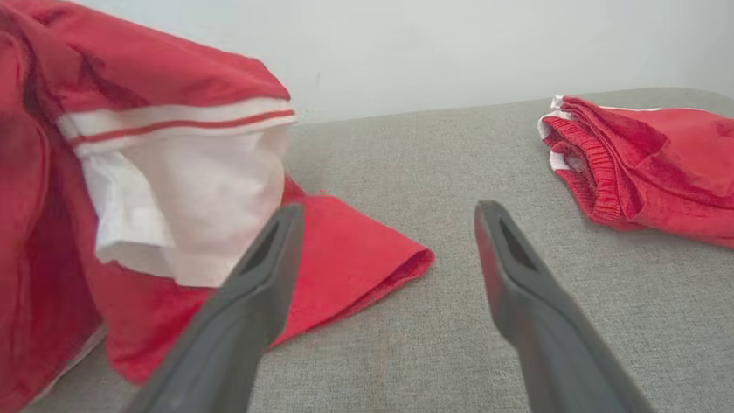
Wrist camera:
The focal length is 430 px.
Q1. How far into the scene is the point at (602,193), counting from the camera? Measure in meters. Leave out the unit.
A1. 0.242

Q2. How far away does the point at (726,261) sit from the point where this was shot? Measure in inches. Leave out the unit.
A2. 8.9

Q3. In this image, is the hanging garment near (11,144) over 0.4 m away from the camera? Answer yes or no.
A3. No

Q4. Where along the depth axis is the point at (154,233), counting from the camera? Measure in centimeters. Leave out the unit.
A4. 19.2

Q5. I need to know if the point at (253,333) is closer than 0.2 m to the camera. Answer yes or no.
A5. Yes

